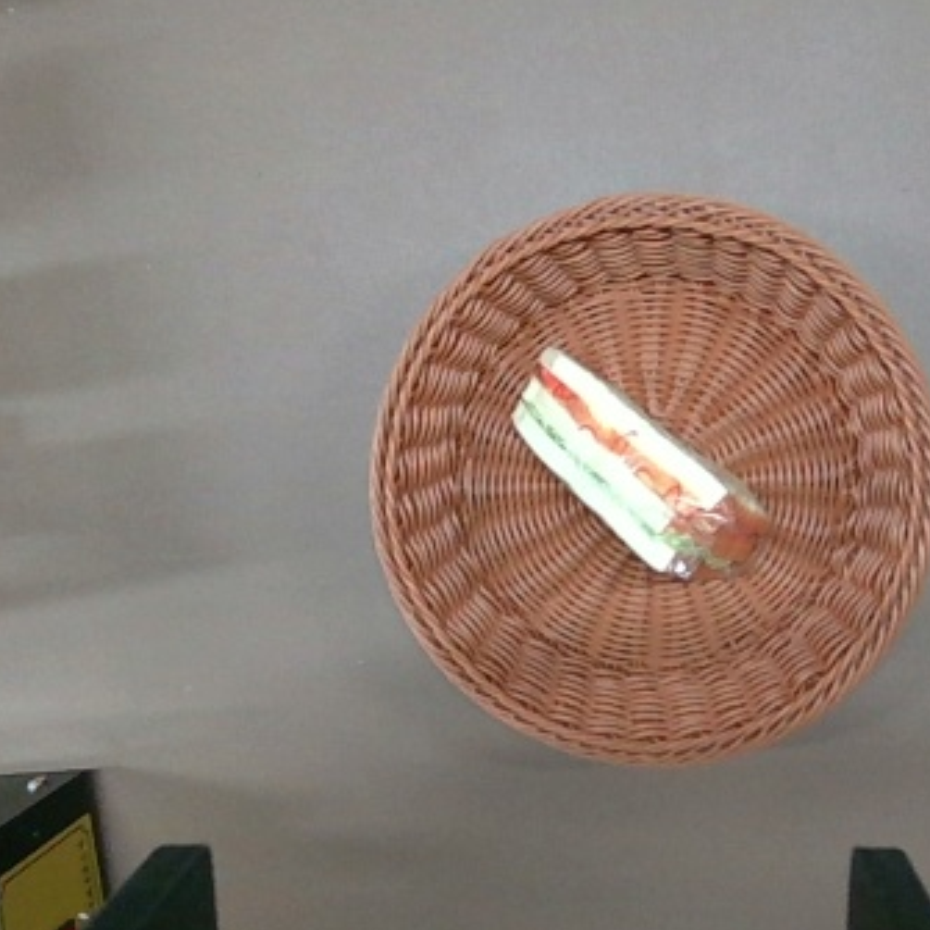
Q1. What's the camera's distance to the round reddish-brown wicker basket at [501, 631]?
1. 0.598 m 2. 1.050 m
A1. 1. 0.598 m

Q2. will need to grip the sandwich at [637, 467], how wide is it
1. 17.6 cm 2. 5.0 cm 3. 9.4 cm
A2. 2. 5.0 cm

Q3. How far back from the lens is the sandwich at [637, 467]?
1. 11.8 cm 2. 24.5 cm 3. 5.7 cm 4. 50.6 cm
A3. 4. 50.6 cm

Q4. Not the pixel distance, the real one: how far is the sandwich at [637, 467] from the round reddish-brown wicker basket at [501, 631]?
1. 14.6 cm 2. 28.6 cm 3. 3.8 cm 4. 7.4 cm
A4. 1. 14.6 cm

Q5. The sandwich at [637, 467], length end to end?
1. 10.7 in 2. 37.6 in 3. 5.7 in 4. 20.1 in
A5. 3. 5.7 in

